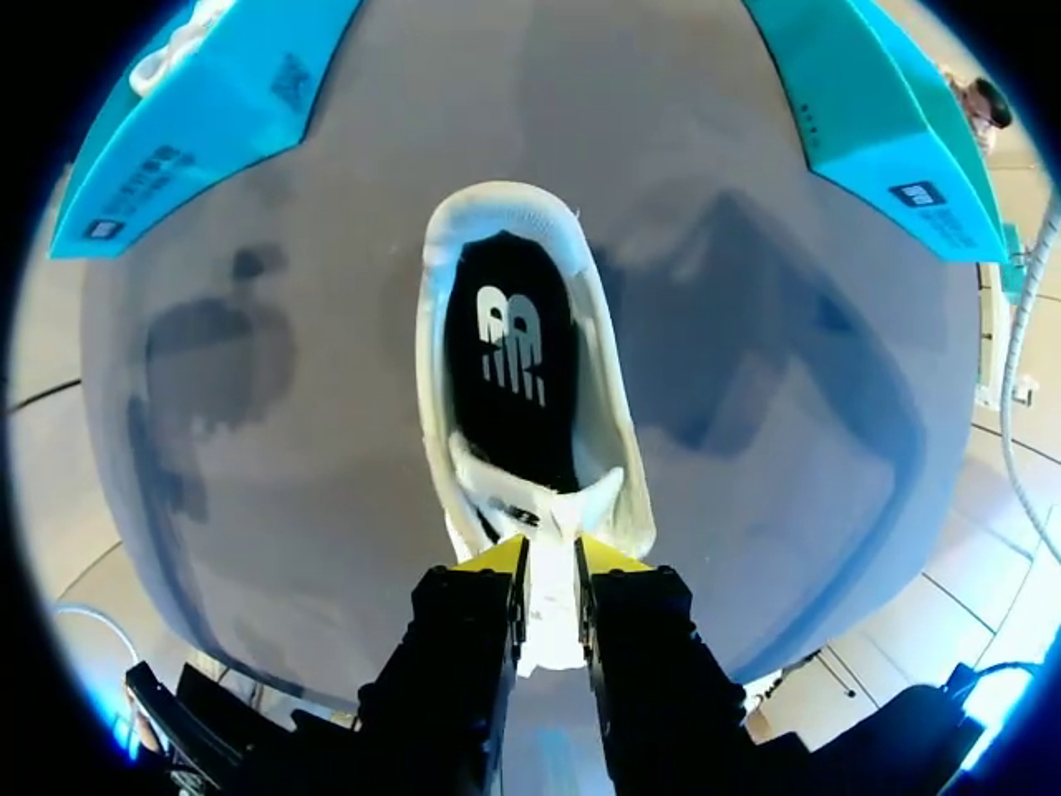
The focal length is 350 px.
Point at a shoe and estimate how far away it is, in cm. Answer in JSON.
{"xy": [521, 397], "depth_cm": 16.8}
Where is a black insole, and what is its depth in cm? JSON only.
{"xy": [509, 327], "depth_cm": 15.8}
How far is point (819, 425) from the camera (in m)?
0.241
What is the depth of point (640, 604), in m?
0.072
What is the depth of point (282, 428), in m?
0.195
